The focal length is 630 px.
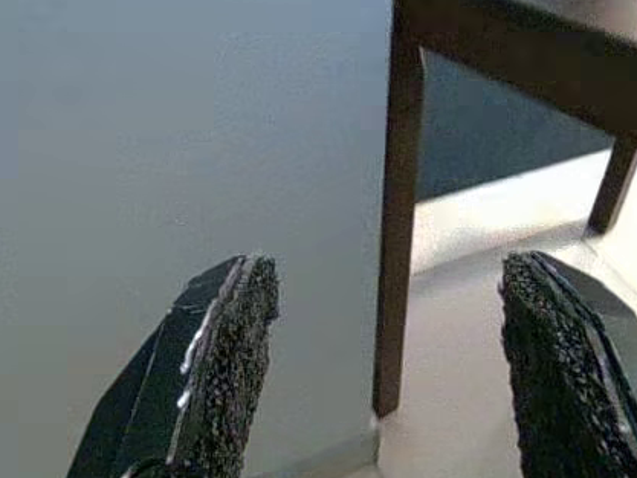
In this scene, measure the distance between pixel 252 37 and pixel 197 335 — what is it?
1.306 feet

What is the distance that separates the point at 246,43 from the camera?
1.477ft

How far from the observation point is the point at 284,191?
1.829 feet

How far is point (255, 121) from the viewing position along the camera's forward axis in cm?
49.7

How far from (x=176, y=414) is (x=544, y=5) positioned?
35.2 cm

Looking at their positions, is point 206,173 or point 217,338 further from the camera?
point 206,173

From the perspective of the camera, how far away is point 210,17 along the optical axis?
1.402 feet

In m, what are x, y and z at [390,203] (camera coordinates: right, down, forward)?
(0.076, -0.036, 0.671)

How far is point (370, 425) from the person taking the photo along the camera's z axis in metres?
0.88

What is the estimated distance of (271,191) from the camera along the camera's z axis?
0.55 m

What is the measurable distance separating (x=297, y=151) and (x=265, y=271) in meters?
0.43

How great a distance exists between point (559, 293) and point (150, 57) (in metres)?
0.39

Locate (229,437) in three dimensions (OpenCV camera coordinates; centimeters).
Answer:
(-1.2, 2.7, 8.9)

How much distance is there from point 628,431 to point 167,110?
0.43 m

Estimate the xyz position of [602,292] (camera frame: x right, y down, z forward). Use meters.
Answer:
(0.040, 0.008, 0.090)

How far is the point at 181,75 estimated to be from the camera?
1.465 feet

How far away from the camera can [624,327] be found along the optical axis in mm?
82

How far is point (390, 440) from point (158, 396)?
0.95 m

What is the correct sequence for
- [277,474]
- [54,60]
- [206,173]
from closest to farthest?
1. [54,60]
2. [206,173]
3. [277,474]

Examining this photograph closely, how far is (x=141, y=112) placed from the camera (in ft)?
1.48

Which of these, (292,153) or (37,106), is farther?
(292,153)

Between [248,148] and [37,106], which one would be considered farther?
[248,148]

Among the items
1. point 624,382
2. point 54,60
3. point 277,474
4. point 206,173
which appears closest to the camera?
point 624,382
